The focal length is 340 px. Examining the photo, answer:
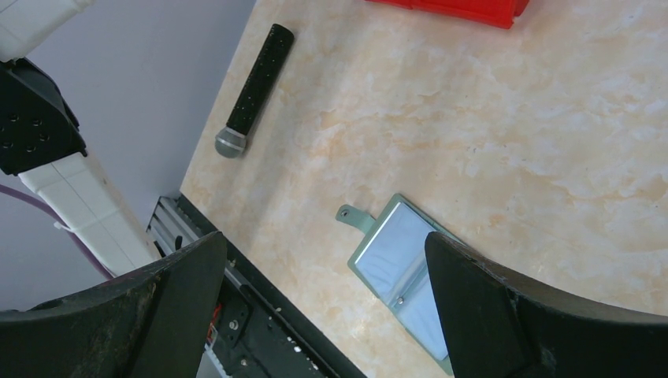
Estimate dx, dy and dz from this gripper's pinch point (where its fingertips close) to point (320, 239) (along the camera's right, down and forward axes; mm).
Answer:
(-14, 42, 296)

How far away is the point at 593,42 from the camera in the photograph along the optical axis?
0.296 m

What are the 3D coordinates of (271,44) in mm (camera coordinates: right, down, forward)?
(-101, -237, 547)

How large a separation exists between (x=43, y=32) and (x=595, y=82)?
1.486ft

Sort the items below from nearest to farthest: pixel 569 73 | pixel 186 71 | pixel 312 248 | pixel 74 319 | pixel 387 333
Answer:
pixel 74 319, pixel 569 73, pixel 387 333, pixel 312 248, pixel 186 71

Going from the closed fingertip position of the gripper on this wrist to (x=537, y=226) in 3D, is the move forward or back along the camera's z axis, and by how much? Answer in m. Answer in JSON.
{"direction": "forward", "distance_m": 0.146}

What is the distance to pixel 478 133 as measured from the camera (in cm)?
34.4

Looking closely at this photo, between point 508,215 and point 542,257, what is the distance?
45 mm

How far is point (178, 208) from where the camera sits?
2.341 ft

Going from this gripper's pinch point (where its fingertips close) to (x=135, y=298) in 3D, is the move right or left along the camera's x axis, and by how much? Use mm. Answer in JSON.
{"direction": "left", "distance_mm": 43}

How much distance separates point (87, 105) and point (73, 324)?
2.261 ft

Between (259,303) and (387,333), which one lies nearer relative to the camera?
(387,333)

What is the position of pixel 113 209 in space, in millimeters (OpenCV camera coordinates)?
(-239, 20, 365)

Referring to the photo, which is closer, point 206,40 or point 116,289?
point 116,289

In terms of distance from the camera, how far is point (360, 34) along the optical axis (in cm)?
47.5

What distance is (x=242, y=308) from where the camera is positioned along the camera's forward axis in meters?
0.499

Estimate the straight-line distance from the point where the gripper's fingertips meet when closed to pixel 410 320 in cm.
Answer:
23.4

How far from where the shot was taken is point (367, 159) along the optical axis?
423 millimetres

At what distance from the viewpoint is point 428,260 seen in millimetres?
145

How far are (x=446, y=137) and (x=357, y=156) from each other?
0.115 meters

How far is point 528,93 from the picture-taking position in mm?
321

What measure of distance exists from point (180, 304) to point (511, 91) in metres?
0.344

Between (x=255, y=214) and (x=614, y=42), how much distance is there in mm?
470

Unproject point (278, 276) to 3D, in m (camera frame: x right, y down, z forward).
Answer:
(-0.078, 0.119, 0.479)

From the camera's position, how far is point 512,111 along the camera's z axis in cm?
32.7

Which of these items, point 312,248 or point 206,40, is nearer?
point 312,248

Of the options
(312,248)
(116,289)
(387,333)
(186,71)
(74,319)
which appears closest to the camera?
(74,319)
